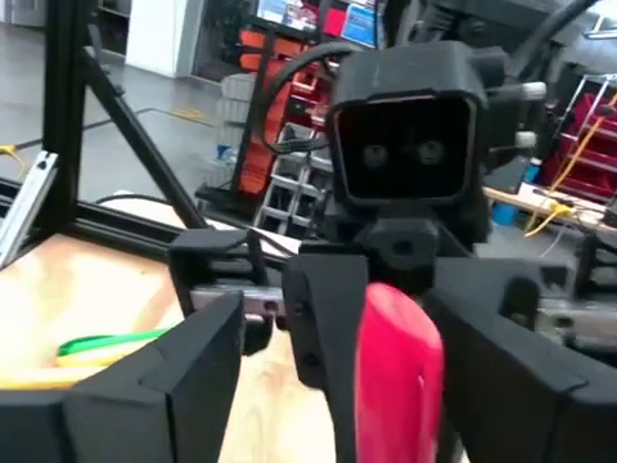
[request] the depth at the red cap seen at (x=399, y=360)?
[reply] 6.8 centimetres
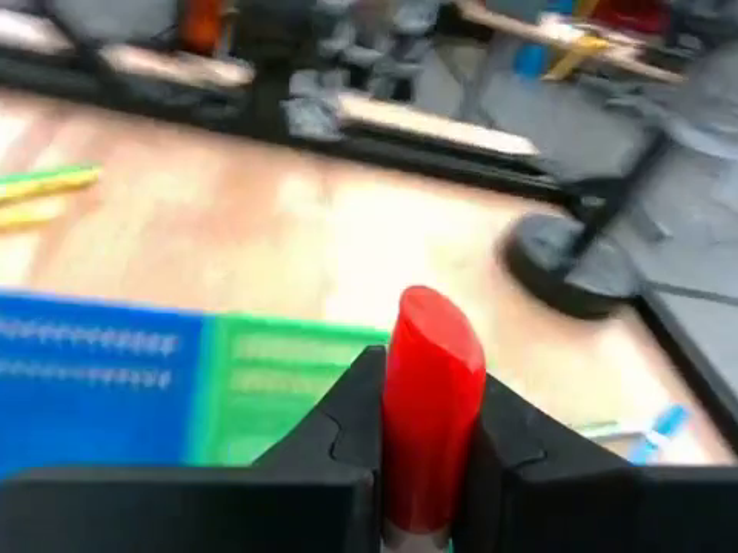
[request] the depth at the wooden worktop seen at (x=289, y=231)?
[reply] 42.1 centimetres
